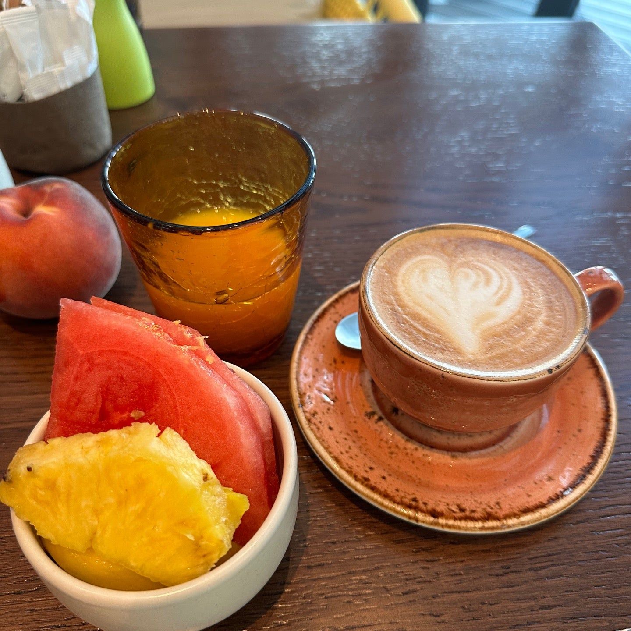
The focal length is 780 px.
1. For the metal spoon and the cappuccino cup at pixel (476, 324), whose distance to the camera is larger?
the metal spoon
2. Pick the farther one: the watermelon slice at pixel (156, 394) or the latte art heart.
the latte art heart
3. Now find how far the metal spoon at pixel (352, 322) is from the speckled orange saucer at pixel (437, 473). Measure in inches.
3.7 inches
